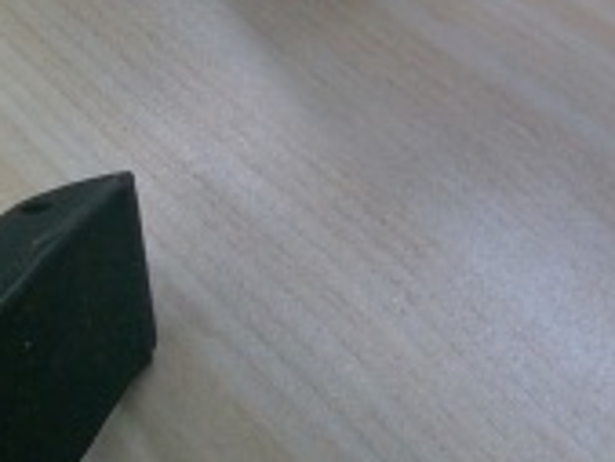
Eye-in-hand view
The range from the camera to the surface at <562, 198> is 5 in.
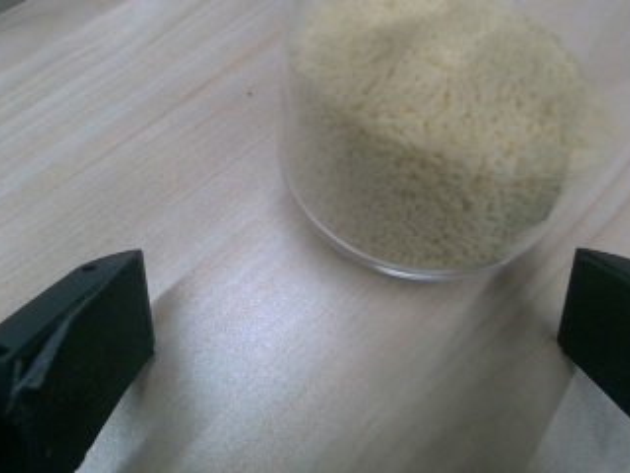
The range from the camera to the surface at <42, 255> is 5 in.
